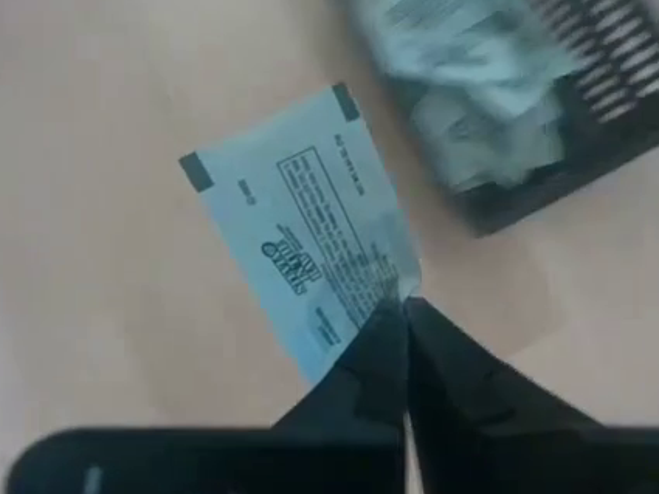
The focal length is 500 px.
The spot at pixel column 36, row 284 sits 23.7 centimeters from the camera.
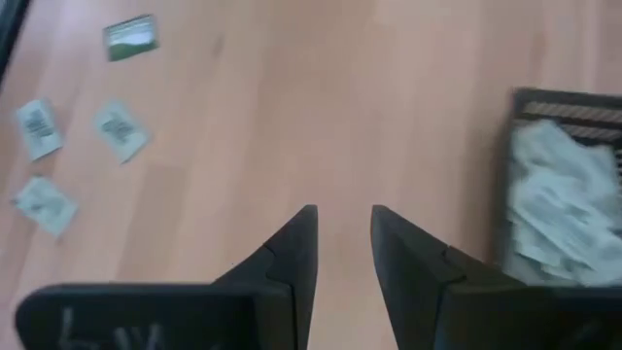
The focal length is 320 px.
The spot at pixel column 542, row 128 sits 22.2 centimeters from the camera.
